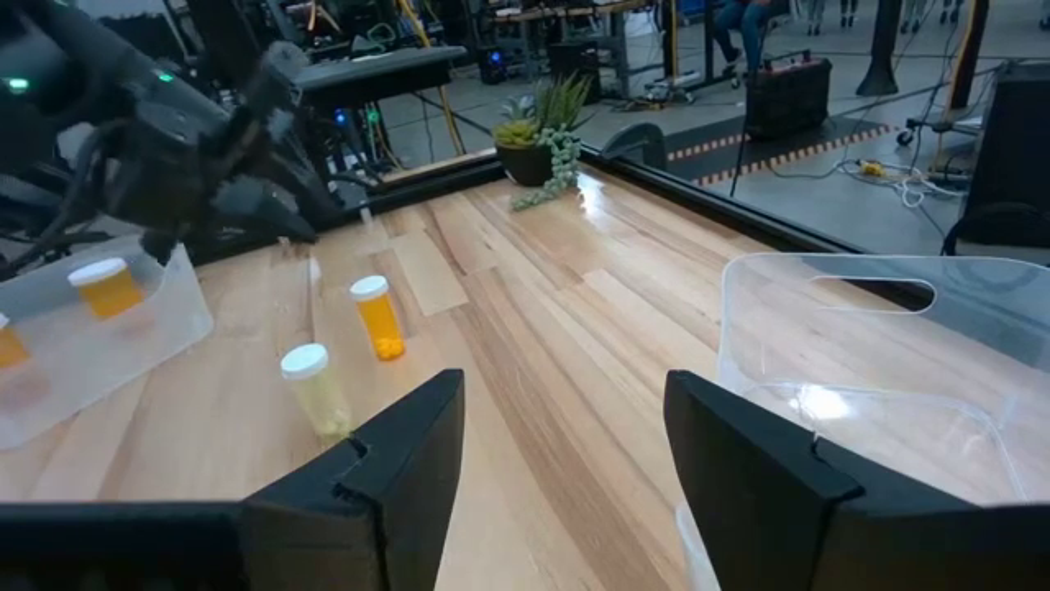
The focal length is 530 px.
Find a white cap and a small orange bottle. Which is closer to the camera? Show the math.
White cap: at (304, 361), depth: about 30.3 cm
Small orange bottle: at (369, 293), depth: about 37.3 cm
Comparison: 30.3 < 37.3
Closer to the camera: white cap
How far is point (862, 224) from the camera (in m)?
2.227
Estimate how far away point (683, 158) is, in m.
3.315
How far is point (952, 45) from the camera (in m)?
3.938
